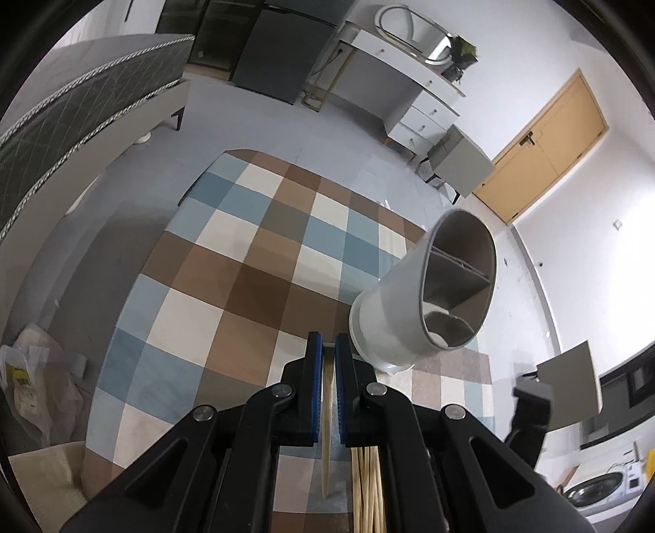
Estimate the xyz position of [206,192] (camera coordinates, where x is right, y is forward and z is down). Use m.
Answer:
(-0.167, 0.306, -0.121)

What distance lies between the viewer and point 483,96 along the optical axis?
144.4cm

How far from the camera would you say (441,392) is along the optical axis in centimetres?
32.1

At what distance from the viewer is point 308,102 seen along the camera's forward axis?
1.517 metres

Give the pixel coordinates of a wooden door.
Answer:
[545, 144]

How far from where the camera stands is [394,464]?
0.047 meters

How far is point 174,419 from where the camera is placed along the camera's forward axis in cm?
16.9

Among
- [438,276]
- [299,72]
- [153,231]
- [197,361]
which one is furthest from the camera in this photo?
[299,72]

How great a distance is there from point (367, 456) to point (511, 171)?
9.748 feet

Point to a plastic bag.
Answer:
[29, 386]

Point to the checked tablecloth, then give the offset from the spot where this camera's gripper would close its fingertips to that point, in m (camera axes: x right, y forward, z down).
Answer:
[229,295], offset (-0.103, 0.126, -0.018)

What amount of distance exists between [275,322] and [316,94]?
6.747 feet

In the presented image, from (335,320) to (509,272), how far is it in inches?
83.86

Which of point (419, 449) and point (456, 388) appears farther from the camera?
point (456, 388)

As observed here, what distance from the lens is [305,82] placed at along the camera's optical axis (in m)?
1.271

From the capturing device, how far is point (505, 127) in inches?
64.10

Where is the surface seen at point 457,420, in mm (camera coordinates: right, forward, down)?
(40, 61, 43)

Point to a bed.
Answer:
(62, 103)

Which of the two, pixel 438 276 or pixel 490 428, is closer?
pixel 438 276

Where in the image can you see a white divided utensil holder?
[426, 299]

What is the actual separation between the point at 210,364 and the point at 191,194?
22.3 cm

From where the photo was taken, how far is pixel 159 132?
30.17 inches
